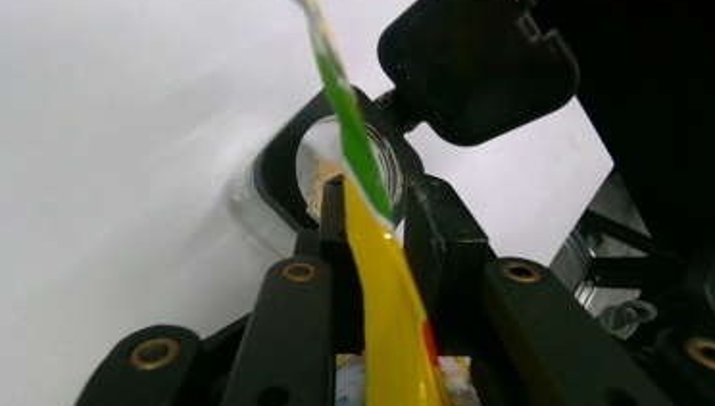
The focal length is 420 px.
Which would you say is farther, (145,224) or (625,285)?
(625,285)

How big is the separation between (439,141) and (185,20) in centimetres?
20.2

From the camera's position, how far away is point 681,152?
44.15 inches

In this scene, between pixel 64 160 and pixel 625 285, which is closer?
pixel 64 160

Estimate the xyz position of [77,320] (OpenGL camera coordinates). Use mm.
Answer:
(-143, -60, -207)

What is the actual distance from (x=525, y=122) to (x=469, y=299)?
0.13 metres

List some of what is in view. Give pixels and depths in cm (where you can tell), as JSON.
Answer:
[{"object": "snack bag", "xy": [387, 308]}, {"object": "black lid", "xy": [477, 52], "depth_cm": 18.0}, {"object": "clear jar", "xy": [320, 168]}]

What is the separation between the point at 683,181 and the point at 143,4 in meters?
1.40

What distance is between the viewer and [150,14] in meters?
0.24

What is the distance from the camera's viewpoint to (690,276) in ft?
1.20

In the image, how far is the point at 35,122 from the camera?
0.21m

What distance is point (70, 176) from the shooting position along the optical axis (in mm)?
212

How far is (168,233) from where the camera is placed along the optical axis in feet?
0.76

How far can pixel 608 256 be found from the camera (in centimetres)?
146.0

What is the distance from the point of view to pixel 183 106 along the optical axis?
24.5 centimetres

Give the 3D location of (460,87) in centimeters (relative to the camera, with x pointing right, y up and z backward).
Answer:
(4.8, 5.4, -19.6)

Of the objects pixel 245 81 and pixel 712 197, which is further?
pixel 712 197

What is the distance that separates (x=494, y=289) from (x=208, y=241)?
0.672 feet
